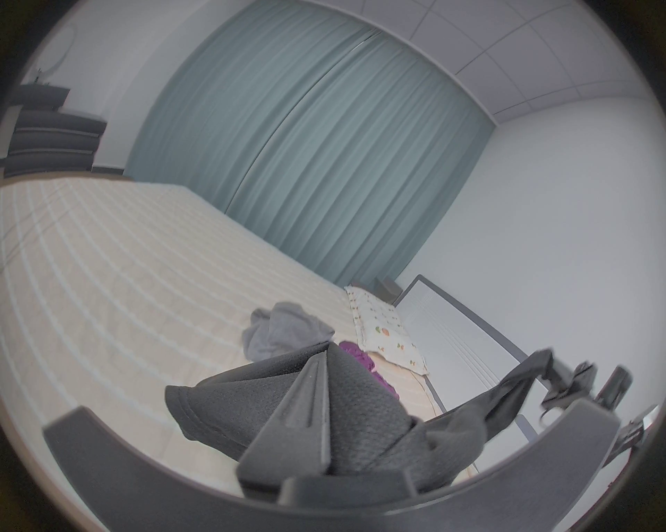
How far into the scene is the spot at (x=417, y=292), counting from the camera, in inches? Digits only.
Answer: 50.9
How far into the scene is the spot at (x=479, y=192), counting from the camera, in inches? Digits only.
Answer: 48.0
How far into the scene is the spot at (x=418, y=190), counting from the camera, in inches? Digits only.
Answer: 58.9
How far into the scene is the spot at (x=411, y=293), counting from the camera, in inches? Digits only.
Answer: 53.0
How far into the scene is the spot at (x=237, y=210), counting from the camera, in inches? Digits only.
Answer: 57.2
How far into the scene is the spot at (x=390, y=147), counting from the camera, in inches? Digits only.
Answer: 53.9
